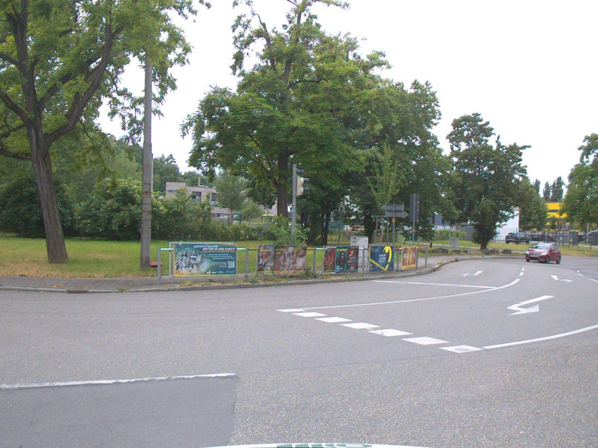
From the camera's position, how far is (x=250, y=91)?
927 inches

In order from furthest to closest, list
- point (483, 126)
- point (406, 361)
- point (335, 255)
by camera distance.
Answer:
point (483, 126) > point (335, 255) > point (406, 361)

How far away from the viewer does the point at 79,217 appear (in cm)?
3737

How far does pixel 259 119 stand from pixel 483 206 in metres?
34.1

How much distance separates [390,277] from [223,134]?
8.13 m

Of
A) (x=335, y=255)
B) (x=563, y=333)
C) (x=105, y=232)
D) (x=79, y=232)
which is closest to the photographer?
(x=563, y=333)

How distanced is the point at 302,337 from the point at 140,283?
29.9ft

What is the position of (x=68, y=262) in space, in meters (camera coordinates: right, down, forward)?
(-7.55, 1.21, 19.74)

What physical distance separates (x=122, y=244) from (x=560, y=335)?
25891mm

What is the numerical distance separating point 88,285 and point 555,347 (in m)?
12.3

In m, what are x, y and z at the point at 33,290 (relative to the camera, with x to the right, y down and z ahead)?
(-6.77, 1.62, 15.35)

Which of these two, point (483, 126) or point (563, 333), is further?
point (483, 126)

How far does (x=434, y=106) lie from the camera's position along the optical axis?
1744 inches

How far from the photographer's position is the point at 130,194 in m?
36.5

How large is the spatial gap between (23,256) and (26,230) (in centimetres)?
1772

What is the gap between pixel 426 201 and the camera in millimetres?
43335

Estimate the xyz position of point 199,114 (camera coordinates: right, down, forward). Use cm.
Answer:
(-385, -404, 2325)

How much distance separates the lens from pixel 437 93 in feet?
145

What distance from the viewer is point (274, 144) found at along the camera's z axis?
80.9 ft

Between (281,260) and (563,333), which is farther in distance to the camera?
(281,260)

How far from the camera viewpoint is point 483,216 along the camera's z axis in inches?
2082

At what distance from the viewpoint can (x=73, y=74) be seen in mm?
19776
